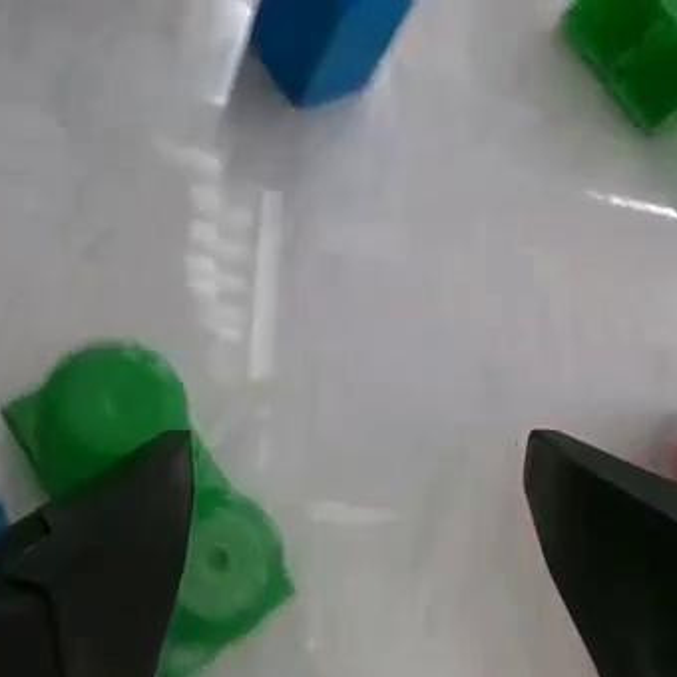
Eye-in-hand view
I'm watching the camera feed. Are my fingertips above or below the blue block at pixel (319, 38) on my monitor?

Below.

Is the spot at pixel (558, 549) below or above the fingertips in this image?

Below.

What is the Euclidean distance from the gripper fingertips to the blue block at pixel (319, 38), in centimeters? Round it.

13 centimeters.

